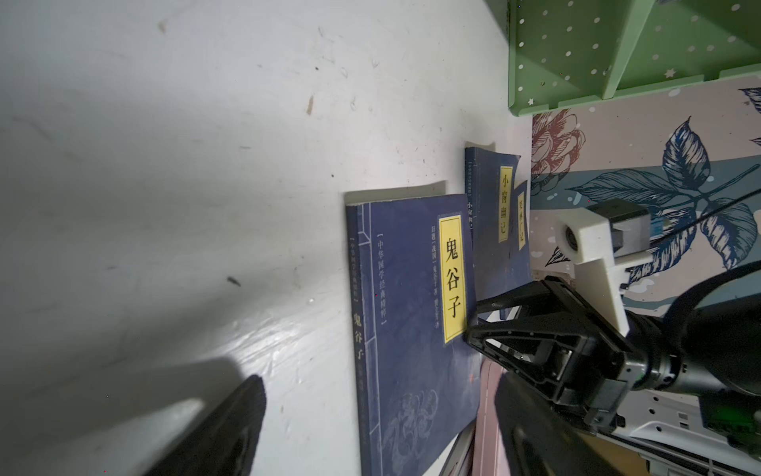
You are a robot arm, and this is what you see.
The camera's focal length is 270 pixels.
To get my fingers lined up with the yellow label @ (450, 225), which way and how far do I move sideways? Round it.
Right: 6 centimeters

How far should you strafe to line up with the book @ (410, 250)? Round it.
Right: 2 centimeters

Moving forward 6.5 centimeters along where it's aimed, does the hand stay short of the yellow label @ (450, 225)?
Yes

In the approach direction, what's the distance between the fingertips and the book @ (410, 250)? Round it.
8 centimeters

